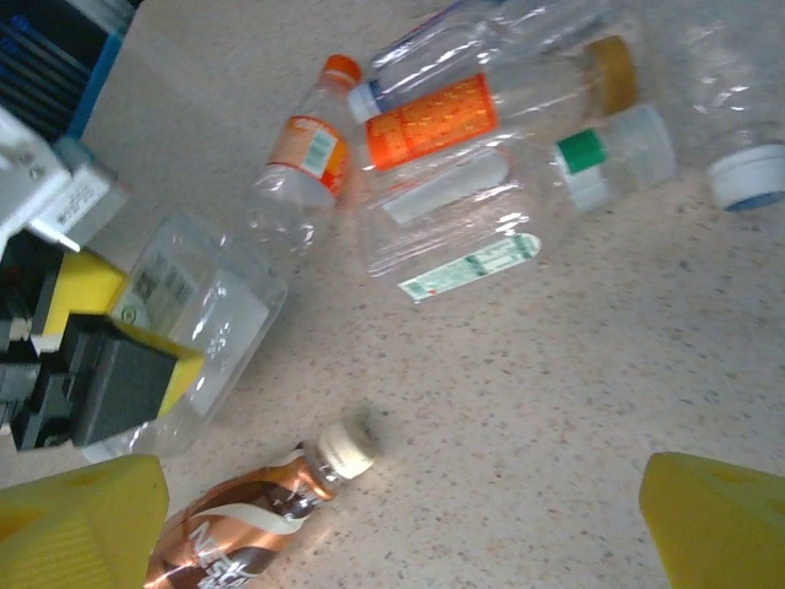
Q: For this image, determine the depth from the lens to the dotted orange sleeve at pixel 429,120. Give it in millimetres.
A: 271 mm.
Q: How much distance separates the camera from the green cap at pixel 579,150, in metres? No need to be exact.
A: 0.24 m.
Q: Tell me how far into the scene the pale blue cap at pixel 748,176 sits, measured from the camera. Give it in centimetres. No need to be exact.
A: 21 cm.
